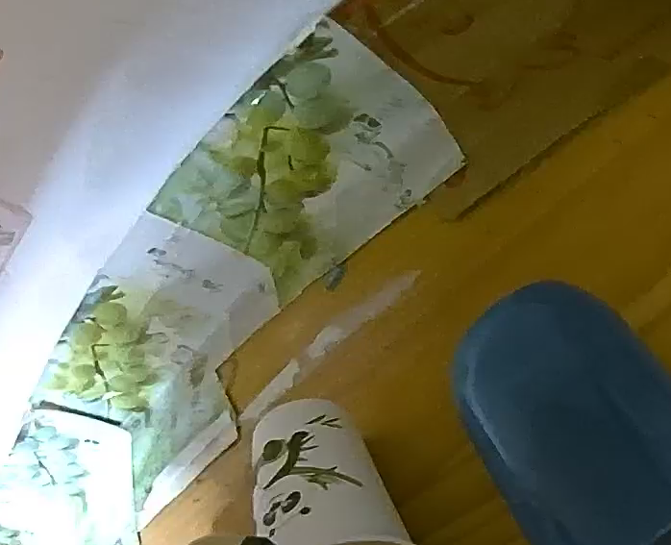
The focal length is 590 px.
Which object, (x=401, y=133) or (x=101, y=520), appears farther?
(x=101, y=520)

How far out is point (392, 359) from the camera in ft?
0.97

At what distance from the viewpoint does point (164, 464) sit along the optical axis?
0.42 meters

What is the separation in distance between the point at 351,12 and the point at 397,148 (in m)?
0.09

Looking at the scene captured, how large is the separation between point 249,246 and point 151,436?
7.23 inches

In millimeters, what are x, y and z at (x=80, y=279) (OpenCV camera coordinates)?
(-174, -2, 378)

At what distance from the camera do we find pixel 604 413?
0.15 meters

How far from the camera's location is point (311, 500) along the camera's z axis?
0.21m

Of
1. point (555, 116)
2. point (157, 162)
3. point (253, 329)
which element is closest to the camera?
point (555, 116)

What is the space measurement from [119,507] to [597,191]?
0.44m

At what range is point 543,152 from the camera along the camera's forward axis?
28.1 cm

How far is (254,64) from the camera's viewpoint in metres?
0.31

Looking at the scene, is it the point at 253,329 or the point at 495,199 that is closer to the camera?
the point at 495,199

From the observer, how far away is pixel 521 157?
28.8 cm

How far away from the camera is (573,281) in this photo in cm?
23.7

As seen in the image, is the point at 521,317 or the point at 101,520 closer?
the point at 521,317

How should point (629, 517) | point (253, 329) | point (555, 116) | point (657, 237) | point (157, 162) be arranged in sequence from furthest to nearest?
point (253, 329)
point (157, 162)
point (555, 116)
point (657, 237)
point (629, 517)

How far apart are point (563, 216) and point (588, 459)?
140mm

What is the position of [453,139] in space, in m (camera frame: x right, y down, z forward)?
(0.063, -0.076, 0.328)

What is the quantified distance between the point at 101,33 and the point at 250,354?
224 mm

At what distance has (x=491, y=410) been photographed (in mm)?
185

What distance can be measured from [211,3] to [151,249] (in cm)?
16.2

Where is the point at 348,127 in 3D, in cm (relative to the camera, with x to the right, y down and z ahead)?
(0.5, -8.6, 34.7)
